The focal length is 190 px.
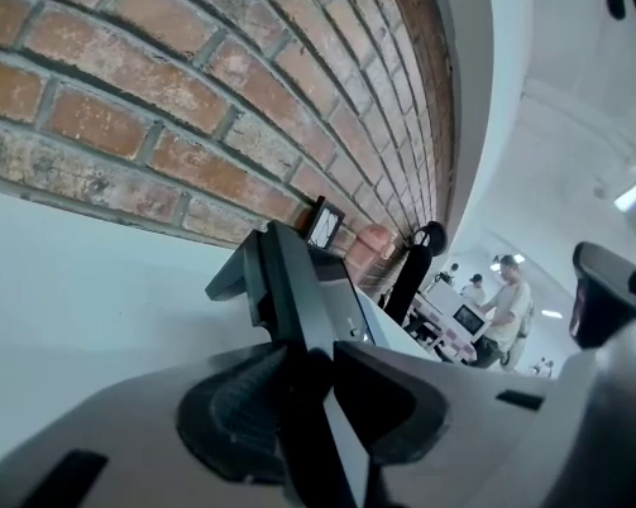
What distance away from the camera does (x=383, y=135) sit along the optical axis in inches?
14.26

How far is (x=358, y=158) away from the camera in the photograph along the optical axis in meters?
0.355

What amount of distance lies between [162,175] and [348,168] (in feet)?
1.022

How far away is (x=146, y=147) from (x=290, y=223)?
245 millimetres

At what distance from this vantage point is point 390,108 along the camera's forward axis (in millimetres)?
321

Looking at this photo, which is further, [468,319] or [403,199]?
[468,319]

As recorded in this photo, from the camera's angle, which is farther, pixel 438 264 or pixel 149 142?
pixel 438 264

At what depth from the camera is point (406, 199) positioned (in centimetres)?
64.2

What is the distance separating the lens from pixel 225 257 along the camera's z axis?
0.263 metres

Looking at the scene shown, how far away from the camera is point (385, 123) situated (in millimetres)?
340

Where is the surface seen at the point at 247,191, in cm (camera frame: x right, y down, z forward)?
(-9.8, -8.8, 24.6)

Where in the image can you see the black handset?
(290, 290)

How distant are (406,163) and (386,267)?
23.36 inches

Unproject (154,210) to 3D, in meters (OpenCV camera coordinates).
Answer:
(-0.190, -0.050, 0.175)

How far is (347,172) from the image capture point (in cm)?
36.0

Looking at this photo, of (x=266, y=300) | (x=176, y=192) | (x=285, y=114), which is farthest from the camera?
(x=285, y=114)

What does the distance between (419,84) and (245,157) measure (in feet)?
1.459

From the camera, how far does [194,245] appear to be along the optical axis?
0.230 meters
